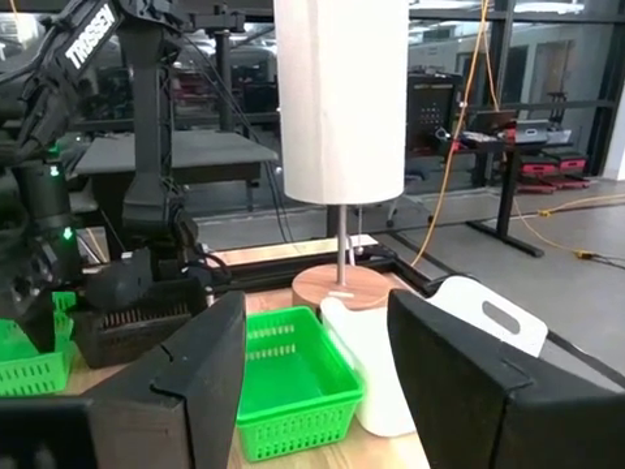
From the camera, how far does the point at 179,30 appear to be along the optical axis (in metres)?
0.553

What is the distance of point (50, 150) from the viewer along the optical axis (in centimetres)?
33.9

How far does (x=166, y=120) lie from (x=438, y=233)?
9.593 ft

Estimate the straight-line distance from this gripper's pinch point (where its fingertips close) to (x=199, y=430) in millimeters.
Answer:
51

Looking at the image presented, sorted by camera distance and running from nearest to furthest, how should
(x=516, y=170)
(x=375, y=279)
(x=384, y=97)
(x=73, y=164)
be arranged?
(x=384, y=97)
(x=375, y=279)
(x=73, y=164)
(x=516, y=170)

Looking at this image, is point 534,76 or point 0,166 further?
point 534,76

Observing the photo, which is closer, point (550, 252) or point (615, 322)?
point (615, 322)

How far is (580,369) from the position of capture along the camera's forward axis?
179.2 cm

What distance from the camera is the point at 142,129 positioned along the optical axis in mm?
537

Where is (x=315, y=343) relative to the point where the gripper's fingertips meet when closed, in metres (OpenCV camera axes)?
(0.000, 0.098, 0.342)

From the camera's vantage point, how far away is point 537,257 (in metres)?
2.839

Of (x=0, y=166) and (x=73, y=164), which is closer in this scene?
(x=0, y=166)

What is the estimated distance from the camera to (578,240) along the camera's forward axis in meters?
3.132

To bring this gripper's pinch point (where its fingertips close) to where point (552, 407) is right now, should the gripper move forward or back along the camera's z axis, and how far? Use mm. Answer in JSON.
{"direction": "back", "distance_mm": 55}

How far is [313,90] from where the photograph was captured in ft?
1.538

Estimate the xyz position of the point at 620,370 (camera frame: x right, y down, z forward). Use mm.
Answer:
(1247, 554, 1788)

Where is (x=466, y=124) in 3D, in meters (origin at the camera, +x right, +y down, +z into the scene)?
(0.958, -0.687, 2.694)

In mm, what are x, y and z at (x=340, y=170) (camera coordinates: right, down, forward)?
(31, -74, 485)

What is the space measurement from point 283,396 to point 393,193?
267mm

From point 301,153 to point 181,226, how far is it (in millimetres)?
213

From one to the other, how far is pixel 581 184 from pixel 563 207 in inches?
31.26

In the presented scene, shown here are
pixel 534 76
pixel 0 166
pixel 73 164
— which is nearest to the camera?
pixel 0 166

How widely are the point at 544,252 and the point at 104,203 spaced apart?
112.68 inches

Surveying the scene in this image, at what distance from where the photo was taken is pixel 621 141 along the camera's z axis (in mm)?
4488

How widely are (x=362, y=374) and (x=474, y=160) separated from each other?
4145 mm

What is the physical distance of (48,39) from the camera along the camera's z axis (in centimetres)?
37.6

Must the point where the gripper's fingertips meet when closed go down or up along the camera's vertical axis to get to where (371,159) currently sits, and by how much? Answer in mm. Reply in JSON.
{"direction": "up", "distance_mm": 104}
